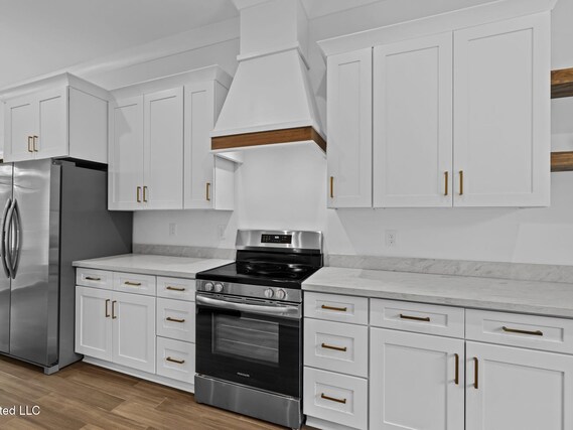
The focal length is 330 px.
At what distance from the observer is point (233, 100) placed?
93.7 inches

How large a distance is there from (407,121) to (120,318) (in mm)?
2572

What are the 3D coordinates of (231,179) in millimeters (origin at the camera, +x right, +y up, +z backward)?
(-490, 311, -2858)

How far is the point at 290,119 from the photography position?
2.17 meters

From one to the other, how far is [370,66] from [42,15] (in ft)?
9.14

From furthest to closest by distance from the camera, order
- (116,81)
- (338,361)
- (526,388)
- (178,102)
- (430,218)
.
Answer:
(116,81) > (178,102) > (430,218) > (338,361) > (526,388)

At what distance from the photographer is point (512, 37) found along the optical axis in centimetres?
183

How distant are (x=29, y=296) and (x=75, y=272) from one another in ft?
1.32

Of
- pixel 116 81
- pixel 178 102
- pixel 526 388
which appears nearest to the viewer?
pixel 526 388

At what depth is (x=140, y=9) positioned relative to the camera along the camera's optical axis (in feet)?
8.77

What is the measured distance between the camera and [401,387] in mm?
1796

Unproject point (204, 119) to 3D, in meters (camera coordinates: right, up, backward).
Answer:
(-0.67, 0.79, -2.66)

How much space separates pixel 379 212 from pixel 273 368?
131 cm

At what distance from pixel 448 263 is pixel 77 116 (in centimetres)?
320

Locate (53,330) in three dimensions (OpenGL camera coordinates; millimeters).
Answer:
(-1920, -955, -2618)

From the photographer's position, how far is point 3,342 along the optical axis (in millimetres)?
2843

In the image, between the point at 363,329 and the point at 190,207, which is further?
the point at 190,207

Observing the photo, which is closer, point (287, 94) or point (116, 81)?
point (287, 94)

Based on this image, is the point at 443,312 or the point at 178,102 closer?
the point at 443,312

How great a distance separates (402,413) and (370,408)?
0.17 m

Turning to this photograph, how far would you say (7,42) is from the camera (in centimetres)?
310

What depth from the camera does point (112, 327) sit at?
103 inches

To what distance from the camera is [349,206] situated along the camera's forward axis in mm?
2169
